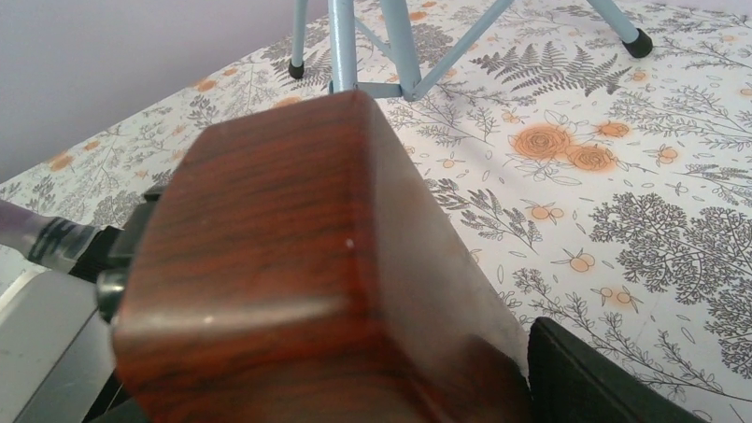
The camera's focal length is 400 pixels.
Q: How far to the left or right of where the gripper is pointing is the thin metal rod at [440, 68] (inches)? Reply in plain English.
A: To line the gripper up with the thin metal rod at [440, 68], it needs to move 1.2 inches right.
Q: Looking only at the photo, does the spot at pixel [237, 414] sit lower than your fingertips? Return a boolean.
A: True.
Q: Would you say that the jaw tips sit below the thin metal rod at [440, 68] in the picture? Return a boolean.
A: True.
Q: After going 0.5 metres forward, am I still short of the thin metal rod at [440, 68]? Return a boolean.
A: False
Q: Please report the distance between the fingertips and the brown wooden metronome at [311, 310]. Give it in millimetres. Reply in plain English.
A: The gap from the gripper tips to the brown wooden metronome at [311, 310] is around 58 millimetres.
